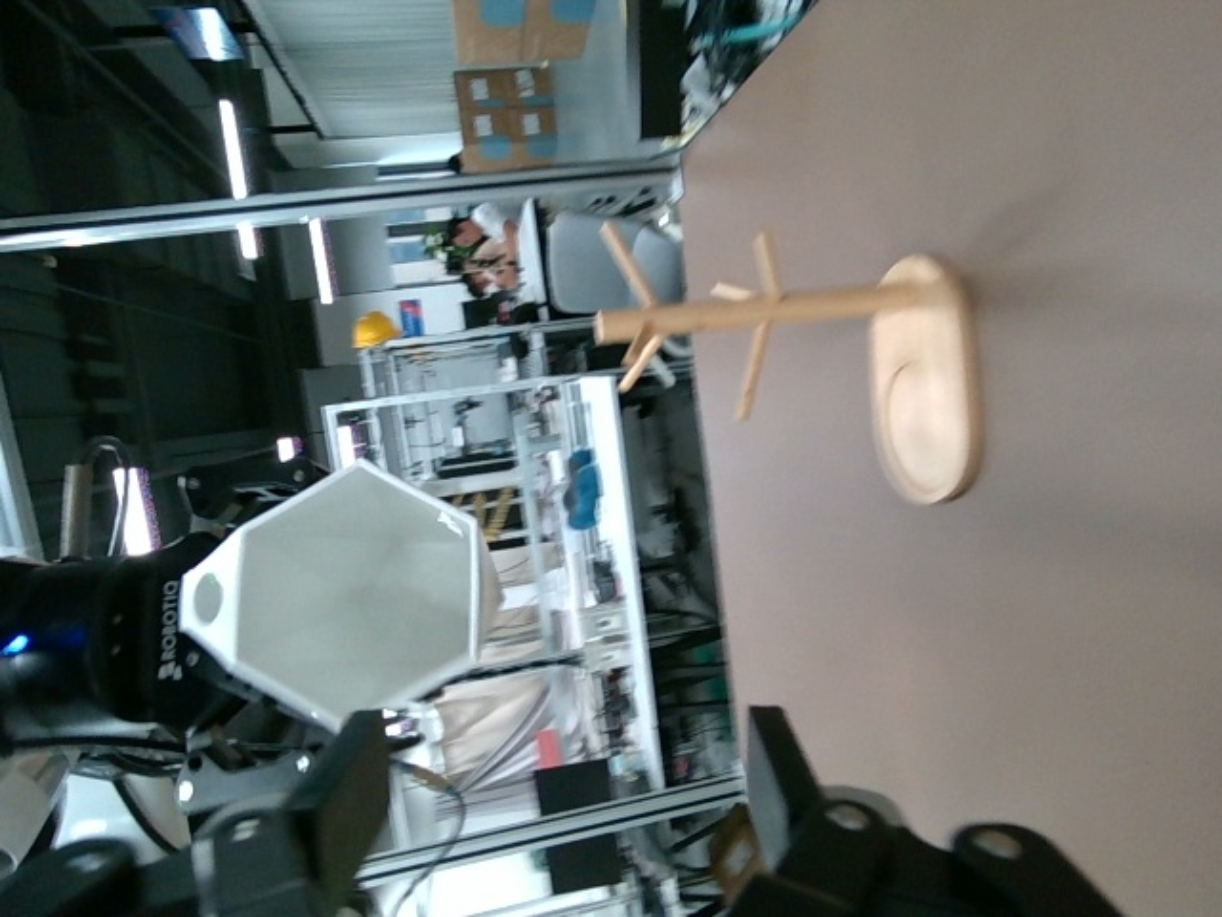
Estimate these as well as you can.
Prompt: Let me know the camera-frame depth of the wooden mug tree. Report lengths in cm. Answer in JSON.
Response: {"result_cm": 64.9}

